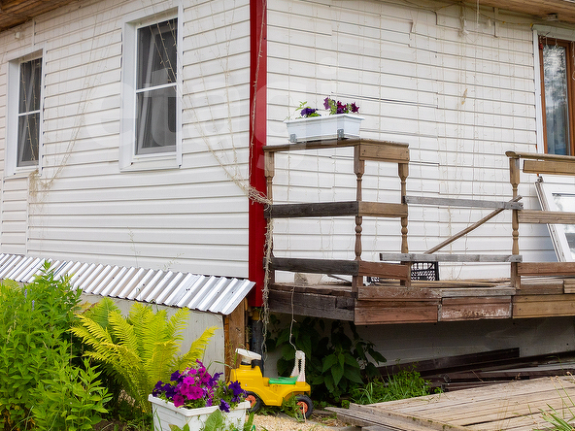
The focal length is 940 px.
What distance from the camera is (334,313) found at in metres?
6.24

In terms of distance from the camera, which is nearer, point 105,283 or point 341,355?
point 341,355

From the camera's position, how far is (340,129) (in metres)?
6.32

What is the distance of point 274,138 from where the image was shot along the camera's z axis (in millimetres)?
6828

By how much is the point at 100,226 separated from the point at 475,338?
3371 mm

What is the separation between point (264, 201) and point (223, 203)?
480 millimetres

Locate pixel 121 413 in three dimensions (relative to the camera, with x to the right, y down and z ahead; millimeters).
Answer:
(-1119, 1309, 6430)

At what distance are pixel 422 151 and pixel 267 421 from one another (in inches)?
110

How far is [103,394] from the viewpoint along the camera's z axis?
5.74 meters

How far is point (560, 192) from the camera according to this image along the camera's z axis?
8761 mm

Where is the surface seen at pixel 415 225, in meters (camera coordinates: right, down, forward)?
(1.02, 0.06, 7.73)

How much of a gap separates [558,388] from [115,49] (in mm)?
4590

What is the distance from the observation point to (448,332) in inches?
309

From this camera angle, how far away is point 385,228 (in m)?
7.51

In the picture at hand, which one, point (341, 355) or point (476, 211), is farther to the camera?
point (476, 211)

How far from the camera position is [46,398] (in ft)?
17.9

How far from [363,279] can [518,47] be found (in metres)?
3.48

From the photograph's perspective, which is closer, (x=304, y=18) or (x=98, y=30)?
(x=304, y=18)

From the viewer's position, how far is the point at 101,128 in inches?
334

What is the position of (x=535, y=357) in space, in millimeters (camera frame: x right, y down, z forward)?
(2108, 1189, 8461)

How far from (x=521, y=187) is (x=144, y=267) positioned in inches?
133
